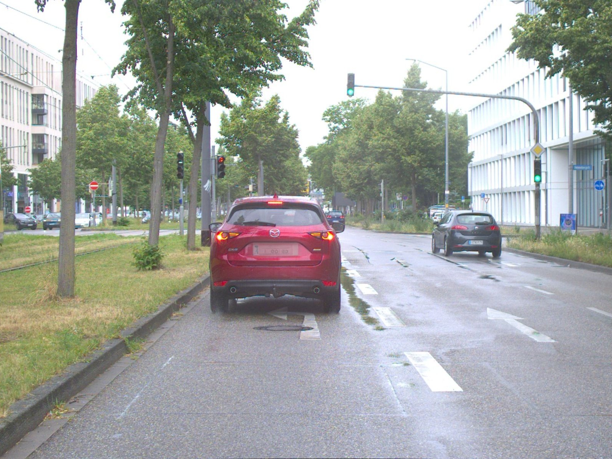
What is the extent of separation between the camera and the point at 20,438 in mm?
8142

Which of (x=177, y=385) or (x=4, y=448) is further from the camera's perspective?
(x=177, y=385)

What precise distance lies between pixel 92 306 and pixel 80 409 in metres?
7.23

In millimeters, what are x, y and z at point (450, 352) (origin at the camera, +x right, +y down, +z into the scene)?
(1521, 1291, 13826)

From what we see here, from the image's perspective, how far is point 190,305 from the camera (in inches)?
728

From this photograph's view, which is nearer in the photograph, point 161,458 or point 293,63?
point 161,458

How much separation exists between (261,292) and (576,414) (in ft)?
26.5

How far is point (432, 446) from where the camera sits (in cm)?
828

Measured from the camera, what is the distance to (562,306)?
777 inches

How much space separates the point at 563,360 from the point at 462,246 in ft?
89.5

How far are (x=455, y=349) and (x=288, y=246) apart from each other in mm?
4052

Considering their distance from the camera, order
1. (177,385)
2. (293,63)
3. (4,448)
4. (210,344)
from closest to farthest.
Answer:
(4,448) < (177,385) < (210,344) < (293,63)

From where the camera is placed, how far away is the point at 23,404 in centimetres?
900

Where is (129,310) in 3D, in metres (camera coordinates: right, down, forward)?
(-2.17, 0.99, 16.13)

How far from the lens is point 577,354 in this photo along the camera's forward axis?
44.3ft

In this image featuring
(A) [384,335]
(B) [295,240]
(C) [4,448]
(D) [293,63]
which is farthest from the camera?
(D) [293,63]

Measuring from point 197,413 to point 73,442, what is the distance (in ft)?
4.45

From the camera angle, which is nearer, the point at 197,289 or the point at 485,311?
the point at 485,311

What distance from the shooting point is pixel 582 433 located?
8.83m

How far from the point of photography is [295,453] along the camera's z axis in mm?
8060

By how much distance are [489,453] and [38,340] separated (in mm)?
6209

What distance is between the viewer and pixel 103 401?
10.1 meters

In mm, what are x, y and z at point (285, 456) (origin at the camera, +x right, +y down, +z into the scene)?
(-123, 1370, 7981)
